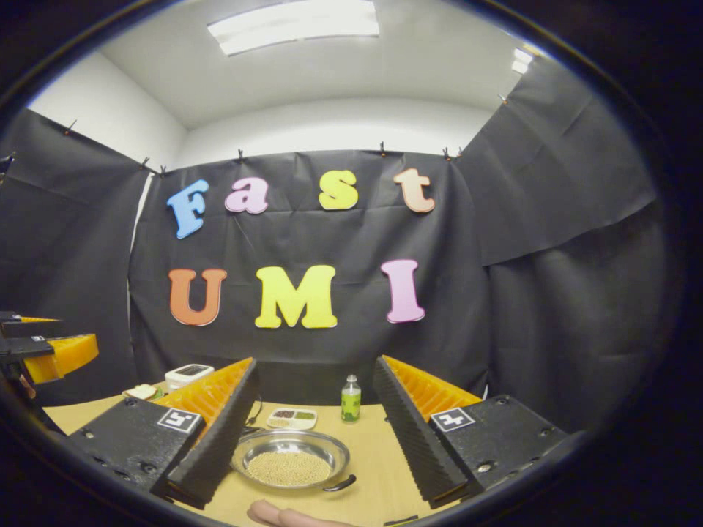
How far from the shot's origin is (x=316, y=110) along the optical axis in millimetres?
1816

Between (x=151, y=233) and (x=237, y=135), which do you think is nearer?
(x=151, y=233)

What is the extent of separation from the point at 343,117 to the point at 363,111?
0.230 meters

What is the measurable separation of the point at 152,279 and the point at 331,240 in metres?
0.953

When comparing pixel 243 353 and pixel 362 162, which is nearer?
pixel 243 353

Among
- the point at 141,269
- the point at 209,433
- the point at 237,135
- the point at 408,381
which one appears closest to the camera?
the point at 209,433

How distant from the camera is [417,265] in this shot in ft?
3.362

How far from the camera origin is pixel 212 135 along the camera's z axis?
1.740 meters

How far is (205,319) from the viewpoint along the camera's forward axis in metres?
0.886

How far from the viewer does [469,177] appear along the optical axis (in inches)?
44.52

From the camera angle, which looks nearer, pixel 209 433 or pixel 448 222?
pixel 209 433

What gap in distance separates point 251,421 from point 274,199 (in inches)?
44.01

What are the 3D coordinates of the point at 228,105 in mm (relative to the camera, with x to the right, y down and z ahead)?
(-1186, -1945, 1683)

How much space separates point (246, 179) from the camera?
3.636 feet

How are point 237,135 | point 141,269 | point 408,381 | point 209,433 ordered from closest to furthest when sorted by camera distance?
point 209,433
point 408,381
point 141,269
point 237,135

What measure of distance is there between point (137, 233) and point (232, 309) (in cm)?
78.7

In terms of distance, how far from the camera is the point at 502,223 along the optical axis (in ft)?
2.909

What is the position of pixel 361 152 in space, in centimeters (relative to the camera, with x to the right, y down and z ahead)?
(8.0, -72.1, 122.1)

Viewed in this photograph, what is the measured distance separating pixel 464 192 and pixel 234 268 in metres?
1.268

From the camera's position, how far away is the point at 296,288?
993mm

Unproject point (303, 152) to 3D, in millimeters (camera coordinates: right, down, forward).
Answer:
(-253, -736, 1210)

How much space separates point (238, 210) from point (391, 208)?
2.479 feet

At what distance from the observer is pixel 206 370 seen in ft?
2.206
